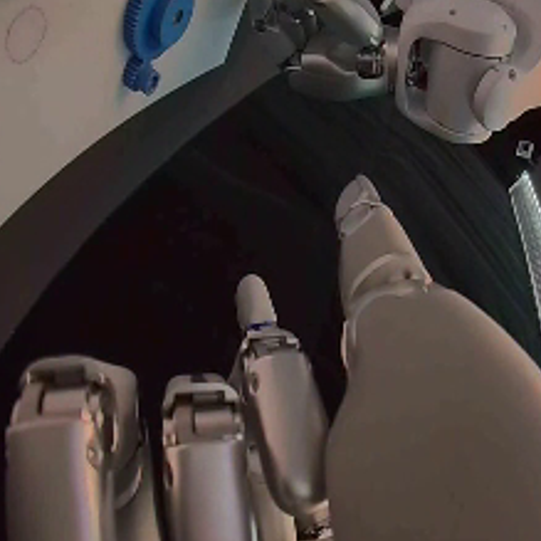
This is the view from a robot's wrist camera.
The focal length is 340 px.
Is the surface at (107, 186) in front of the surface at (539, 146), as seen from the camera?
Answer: Yes
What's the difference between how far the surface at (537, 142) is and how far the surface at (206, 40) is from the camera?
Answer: 168.2 centimeters
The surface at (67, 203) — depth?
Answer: 25.1 centimeters
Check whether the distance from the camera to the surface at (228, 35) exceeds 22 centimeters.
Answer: Yes
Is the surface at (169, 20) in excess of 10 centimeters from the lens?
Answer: Yes
